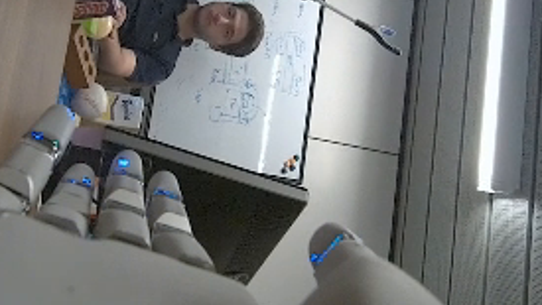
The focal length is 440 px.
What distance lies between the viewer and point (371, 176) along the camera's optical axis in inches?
100.83

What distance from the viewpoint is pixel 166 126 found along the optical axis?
1.976 m

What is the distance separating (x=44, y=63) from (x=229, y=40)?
50.08 inches

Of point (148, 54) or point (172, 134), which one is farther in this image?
point (172, 134)

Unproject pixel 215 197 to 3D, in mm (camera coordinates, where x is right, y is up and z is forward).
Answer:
(-103, -74, 770)

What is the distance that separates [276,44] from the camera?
2175 millimetres

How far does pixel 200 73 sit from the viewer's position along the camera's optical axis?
203.8 cm

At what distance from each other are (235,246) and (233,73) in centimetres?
133.6

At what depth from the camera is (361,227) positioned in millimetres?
2538

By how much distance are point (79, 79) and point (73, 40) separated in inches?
3.07

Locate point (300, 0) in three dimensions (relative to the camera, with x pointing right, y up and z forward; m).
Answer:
(0.133, 0.714, 2.229)

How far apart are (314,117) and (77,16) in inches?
72.47

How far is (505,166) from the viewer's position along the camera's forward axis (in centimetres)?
184.1

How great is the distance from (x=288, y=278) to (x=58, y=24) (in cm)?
213.9

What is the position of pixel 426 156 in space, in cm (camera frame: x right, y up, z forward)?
(78.2, -1.4, 238.8)

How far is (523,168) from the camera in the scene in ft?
6.021

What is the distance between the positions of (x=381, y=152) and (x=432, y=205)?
411 millimetres

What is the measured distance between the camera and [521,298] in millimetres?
1769

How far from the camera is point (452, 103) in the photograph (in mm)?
2262
